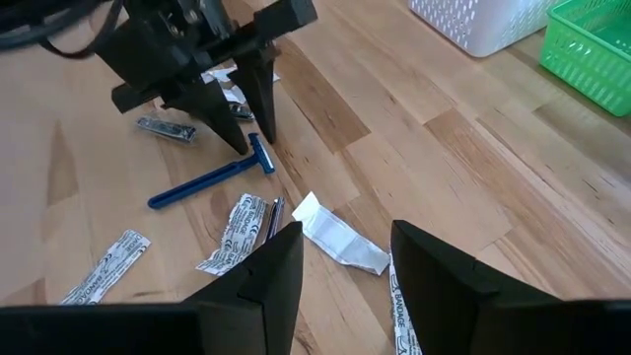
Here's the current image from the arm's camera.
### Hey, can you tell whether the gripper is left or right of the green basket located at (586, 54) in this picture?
left

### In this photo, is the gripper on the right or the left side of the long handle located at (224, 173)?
right

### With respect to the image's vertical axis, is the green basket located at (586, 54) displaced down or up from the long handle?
up

